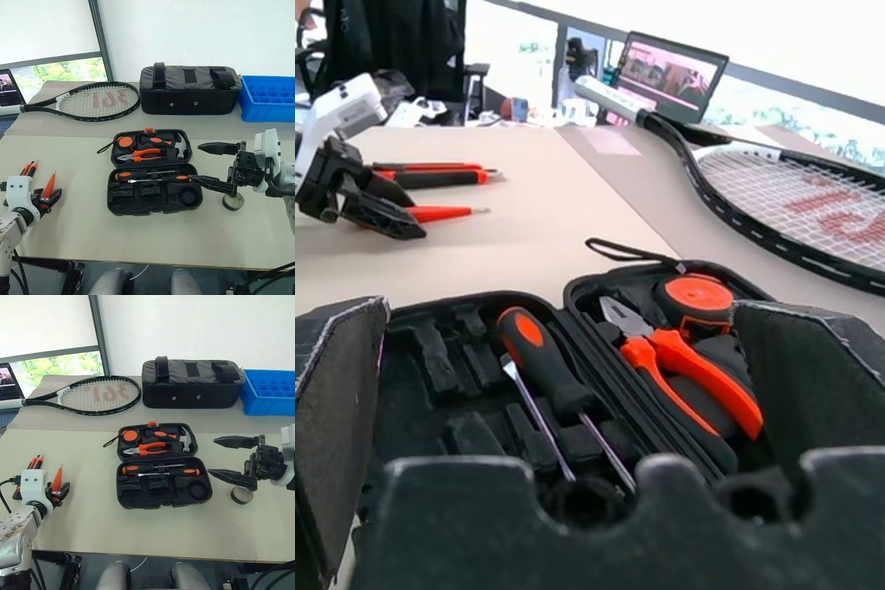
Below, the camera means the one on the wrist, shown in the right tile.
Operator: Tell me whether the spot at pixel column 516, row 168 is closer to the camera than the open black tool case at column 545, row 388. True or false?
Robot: false
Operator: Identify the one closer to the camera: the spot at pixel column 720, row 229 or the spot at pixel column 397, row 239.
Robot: spot at pixel column 397, row 239
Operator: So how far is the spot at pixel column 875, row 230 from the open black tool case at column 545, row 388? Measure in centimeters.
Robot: 42.9
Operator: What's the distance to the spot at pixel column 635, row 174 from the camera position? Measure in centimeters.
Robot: 66.1
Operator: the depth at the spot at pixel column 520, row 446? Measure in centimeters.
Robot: 26.7
